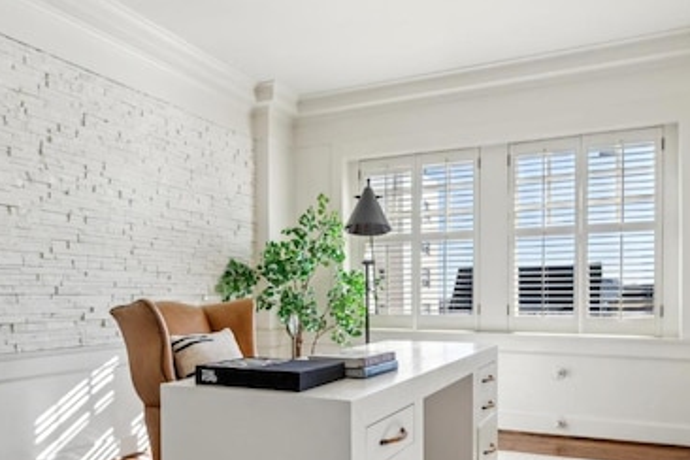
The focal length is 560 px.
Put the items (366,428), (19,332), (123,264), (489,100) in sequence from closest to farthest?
(366,428) → (19,332) → (123,264) → (489,100)

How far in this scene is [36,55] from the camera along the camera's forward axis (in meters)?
3.20

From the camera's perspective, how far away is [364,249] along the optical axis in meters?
4.83

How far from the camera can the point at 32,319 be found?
2.99 meters

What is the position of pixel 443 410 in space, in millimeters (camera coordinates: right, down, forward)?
(461, 836, 2514)

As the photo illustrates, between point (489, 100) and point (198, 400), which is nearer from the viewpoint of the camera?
point (198, 400)

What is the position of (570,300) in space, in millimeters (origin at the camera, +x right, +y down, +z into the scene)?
(1646, 523, 4011)

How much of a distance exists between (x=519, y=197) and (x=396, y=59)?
1.35 metres

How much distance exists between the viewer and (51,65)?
3.27m

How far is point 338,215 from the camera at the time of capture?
480 cm

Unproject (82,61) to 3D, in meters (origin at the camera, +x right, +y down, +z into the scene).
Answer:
(-1.50, -0.95, 3.45)

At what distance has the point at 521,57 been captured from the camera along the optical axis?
4103 millimetres

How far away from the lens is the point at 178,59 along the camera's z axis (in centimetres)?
404

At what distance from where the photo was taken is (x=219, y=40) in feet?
13.0

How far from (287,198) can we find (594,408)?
9.75ft

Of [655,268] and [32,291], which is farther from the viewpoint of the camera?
[655,268]

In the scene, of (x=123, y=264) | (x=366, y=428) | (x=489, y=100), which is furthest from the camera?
(x=489, y=100)

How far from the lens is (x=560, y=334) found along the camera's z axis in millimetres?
3920

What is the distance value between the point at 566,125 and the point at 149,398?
3291 mm

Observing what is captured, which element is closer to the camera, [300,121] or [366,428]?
[366,428]

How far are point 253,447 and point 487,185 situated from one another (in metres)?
3.34

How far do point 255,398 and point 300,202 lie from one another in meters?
3.65

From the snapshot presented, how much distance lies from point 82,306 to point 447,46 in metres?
2.84
